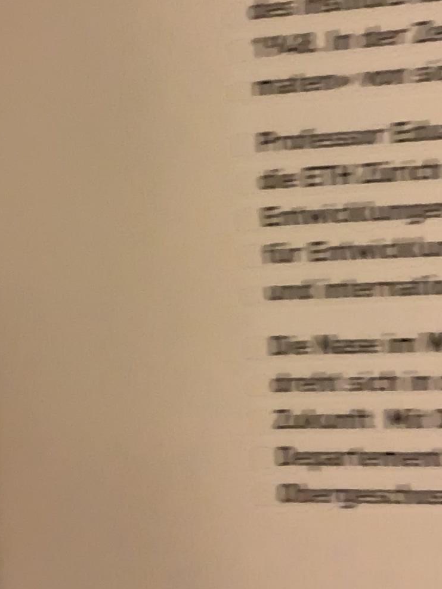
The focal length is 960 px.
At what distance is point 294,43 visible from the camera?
803mm

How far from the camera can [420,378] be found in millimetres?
829

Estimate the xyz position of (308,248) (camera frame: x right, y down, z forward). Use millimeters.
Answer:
(76, -39, 834)

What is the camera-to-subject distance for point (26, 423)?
90 cm

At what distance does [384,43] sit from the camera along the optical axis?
2.60ft

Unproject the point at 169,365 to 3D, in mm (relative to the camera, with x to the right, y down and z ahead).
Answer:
(-46, 63, 867)

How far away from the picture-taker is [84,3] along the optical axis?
83 centimetres

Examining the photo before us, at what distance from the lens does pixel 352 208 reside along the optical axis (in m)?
0.83

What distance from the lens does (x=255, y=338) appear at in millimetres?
850

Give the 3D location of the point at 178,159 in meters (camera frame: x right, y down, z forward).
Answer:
(-0.04, -0.12, 0.84)

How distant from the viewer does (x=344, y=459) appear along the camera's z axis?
0.85m

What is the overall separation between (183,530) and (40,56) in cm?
45

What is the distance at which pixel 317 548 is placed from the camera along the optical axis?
86cm
